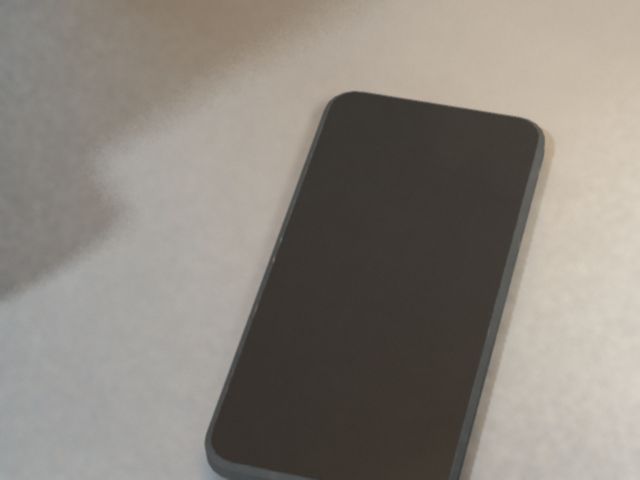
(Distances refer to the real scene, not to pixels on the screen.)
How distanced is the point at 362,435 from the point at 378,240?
70 millimetres

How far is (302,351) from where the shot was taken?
1.798 feet

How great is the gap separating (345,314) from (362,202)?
0.043m

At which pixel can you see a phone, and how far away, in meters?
(380,296), 0.559 meters

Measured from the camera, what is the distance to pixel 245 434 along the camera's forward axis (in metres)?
0.531

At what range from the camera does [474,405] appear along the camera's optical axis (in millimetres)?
535

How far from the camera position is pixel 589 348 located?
1.817 ft

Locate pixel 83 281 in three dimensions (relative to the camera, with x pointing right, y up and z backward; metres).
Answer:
(-0.071, -0.013, -0.579)

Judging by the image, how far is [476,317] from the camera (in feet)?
1.813

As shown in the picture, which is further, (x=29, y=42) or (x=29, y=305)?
(x=29, y=42)

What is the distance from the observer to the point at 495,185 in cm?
58.4

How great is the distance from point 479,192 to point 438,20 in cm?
8.5

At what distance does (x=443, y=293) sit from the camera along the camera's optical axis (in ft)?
1.833

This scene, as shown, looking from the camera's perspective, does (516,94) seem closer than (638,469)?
No

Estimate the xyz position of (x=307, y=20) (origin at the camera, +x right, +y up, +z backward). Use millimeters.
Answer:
(-4, 74, -645)

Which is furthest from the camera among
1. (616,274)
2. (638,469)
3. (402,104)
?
(402,104)

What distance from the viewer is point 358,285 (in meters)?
0.562

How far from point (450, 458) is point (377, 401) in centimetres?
2.8
